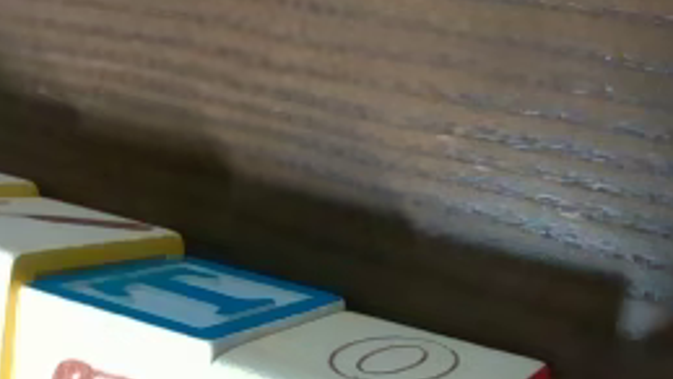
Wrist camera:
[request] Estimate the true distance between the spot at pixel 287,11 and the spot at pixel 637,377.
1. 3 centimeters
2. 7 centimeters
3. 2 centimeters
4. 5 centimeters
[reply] 2
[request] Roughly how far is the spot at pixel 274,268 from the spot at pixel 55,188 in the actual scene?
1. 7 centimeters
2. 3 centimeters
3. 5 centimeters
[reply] 3
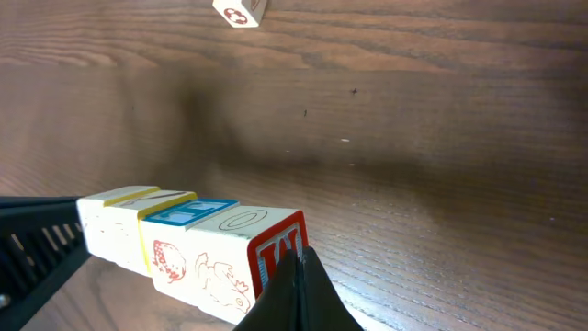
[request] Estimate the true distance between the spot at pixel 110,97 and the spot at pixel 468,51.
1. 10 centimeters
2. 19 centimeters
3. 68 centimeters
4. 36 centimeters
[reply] 4
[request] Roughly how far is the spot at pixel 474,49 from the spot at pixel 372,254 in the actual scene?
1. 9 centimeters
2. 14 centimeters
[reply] 2
